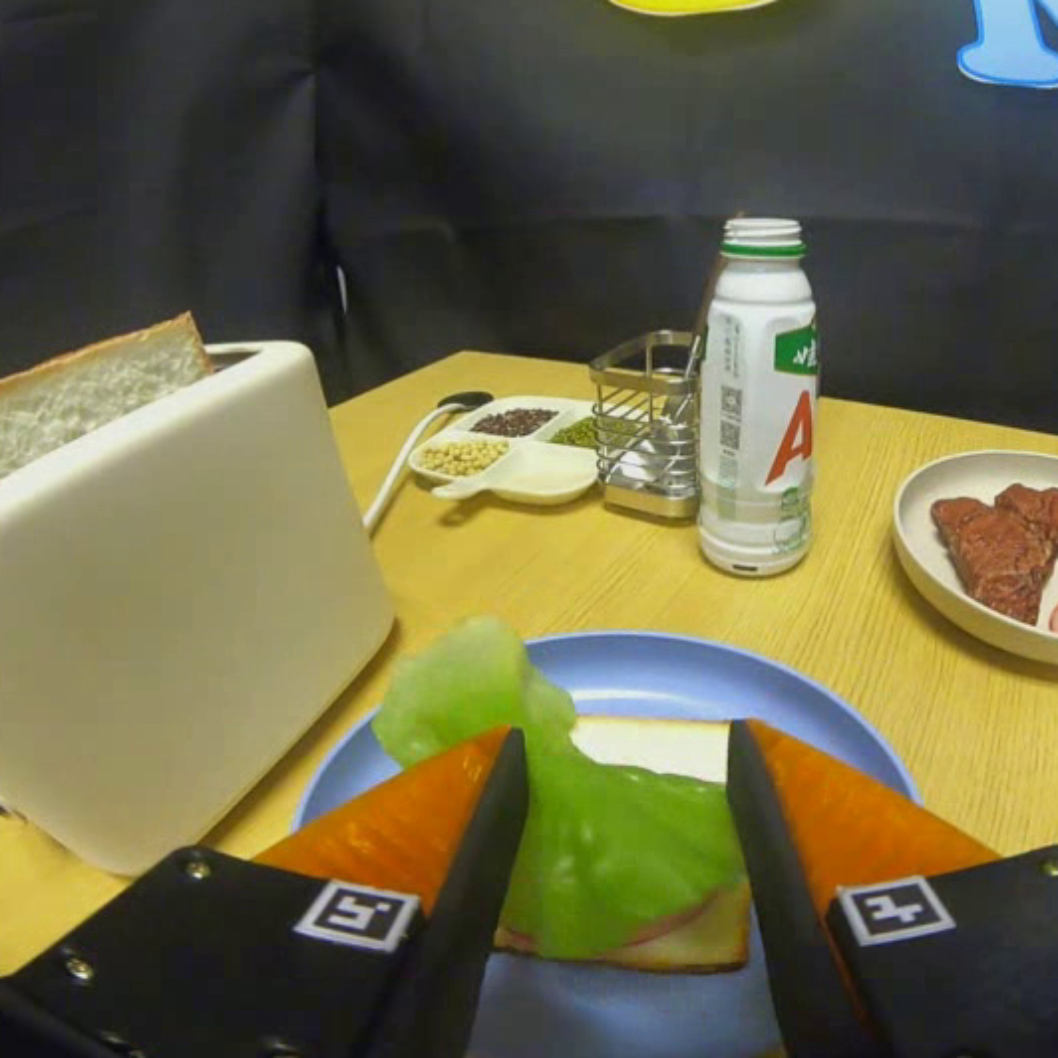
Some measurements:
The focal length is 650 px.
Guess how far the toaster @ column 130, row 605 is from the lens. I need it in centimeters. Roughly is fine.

16cm from the camera.

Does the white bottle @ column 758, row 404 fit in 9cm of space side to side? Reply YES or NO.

YES

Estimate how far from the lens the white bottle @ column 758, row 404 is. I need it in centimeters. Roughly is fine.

I'd say 31cm.

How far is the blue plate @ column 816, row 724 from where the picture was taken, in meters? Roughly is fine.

The camera is 0.22m from the blue plate @ column 816, row 724.

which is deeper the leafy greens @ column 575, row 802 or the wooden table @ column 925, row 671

The wooden table is farther.

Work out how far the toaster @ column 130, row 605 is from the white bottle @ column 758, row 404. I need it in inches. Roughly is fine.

About 11in apart.

